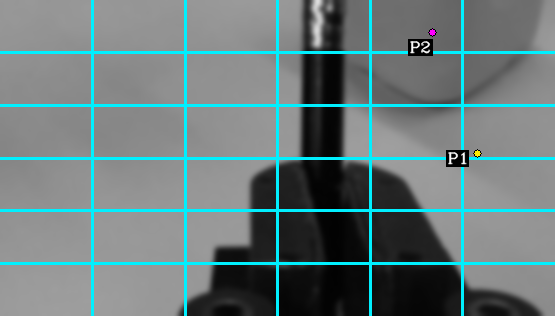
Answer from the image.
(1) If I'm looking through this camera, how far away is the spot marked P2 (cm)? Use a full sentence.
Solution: The camera sees the spot marked P2 at a depth of 26.0 cm.
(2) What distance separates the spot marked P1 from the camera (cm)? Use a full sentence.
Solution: In camera coordinates, the spot marked P1 has a depth of 27.0 cm.
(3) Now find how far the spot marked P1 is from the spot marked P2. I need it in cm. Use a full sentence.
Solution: As the crow flies, the spot marked P2 to the spot marked P1 is 5.7 cm.
